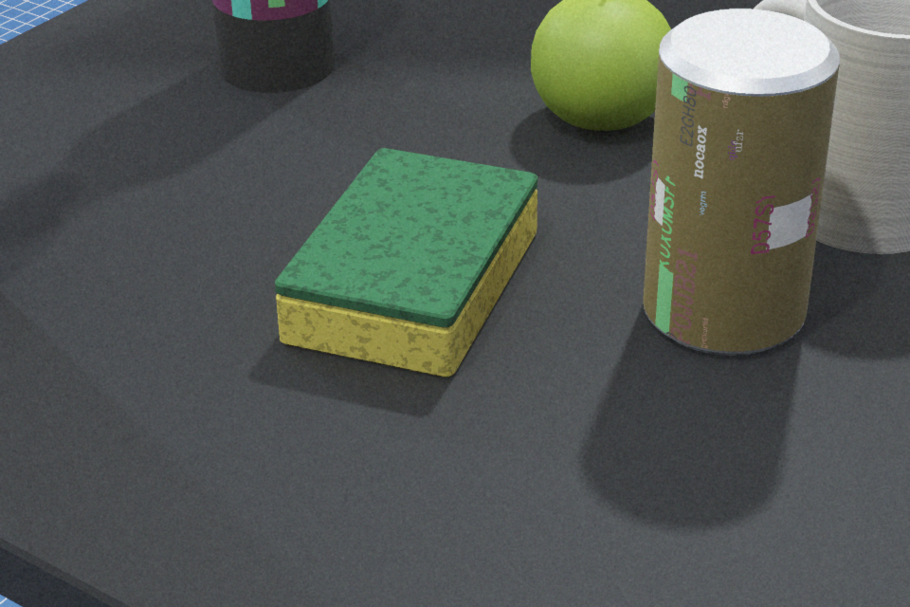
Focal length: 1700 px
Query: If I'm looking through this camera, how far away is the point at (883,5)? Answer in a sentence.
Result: The point at (883,5) lies at roughly 0.739 metres from the camera.
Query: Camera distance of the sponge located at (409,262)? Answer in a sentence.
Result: The estimated depth of the sponge located at (409,262) from the camera is 0.673 metres.
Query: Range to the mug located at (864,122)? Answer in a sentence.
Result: From the lens, the mug located at (864,122) is about 0.697 metres away.
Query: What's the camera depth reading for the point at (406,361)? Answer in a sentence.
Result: In this image, the depth of the point at (406,361) is roughly 0.661 metres.
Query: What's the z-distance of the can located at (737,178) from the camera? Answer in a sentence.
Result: The distance between the lens and the can located at (737,178) is 0.621 metres.
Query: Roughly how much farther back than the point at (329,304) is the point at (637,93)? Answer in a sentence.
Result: Subtracting the depth of the point at (329,304) from that of the point at (637,93) gives 0.129 metres.
